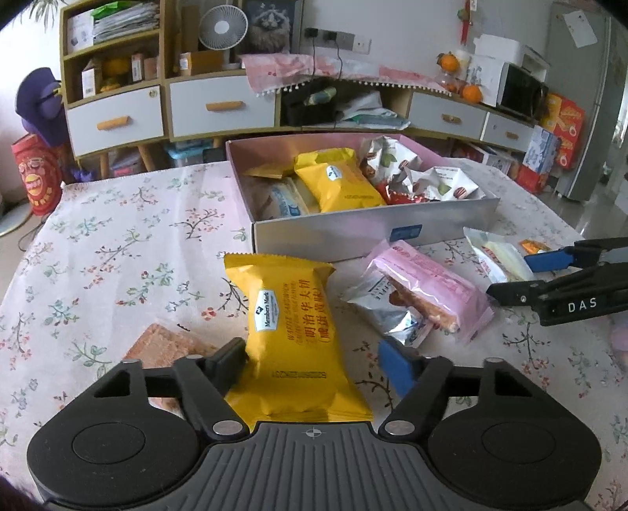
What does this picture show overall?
A robot gripper faces a table with a floral cloth, where packaged snacks lie around a shallow box holding more packets, with cabinets and shelves behind.
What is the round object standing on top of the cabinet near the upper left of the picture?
It is a small white fan.
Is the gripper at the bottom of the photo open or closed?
The gripper is open.
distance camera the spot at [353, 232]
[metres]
about 0.216 metres
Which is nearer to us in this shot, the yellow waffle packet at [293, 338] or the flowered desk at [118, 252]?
the yellow waffle packet
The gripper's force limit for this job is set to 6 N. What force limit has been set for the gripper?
6 N
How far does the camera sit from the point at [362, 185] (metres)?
about 0.239 metres
